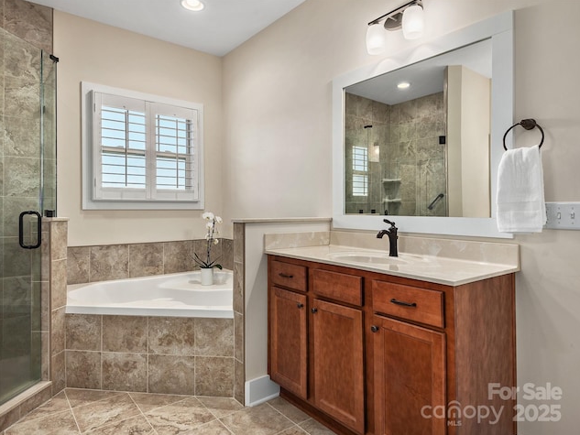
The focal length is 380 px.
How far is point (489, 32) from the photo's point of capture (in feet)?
5.90

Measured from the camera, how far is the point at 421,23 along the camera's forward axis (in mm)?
2054

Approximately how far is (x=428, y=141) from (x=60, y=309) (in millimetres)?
2485

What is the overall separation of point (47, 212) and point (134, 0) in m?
1.69

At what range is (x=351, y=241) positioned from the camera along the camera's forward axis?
2503mm

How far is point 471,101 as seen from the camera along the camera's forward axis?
1.90 meters

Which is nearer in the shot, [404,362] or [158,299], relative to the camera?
[404,362]

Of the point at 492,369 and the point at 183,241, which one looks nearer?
the point at 492,369

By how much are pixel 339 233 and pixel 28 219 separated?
77.0 inches

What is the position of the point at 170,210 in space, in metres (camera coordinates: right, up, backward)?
(-1.11, 0.07, -3.55)

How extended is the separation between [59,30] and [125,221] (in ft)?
5.23

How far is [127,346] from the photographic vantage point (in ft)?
7.95

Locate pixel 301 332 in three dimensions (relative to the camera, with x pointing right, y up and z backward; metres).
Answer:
(0.06, -0.63, -2.08)

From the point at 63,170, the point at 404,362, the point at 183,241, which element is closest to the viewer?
the point at 404,362

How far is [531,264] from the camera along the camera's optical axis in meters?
1.66

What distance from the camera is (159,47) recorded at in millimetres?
3504

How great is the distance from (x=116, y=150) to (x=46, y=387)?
1832 millimetres

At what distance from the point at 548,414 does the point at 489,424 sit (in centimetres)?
29

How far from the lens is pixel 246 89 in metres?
3.52

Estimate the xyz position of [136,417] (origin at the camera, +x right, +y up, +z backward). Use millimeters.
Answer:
(-855, -1116, -2135)

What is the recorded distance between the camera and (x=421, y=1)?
6.97 feet

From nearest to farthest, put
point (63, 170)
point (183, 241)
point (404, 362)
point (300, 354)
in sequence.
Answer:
point (404, 362) → point (300, 354) → point (63, 170) → point (183, 241)

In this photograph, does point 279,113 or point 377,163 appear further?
point 279,113
